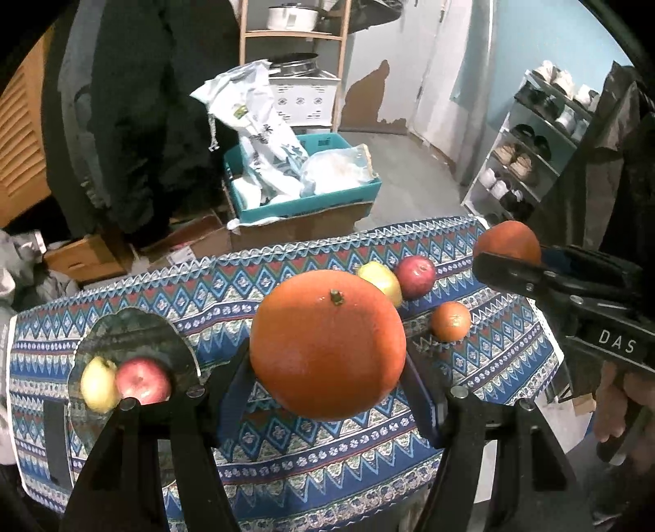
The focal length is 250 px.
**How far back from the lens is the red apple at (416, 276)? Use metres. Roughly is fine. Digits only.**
0.36

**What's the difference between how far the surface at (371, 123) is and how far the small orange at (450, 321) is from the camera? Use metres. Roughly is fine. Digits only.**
1.23

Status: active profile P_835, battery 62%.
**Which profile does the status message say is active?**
The active profile is P_835.

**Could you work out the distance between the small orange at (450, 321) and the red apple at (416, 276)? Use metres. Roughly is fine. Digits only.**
0.09

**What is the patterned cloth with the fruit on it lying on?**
A table

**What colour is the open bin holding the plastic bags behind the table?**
Teal

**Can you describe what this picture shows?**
A black gripper reaches over a blue patterned cloth with citrus fruit and apples on it, in a cluttered room with hanging clothes, a storage bin and a shoe rack.

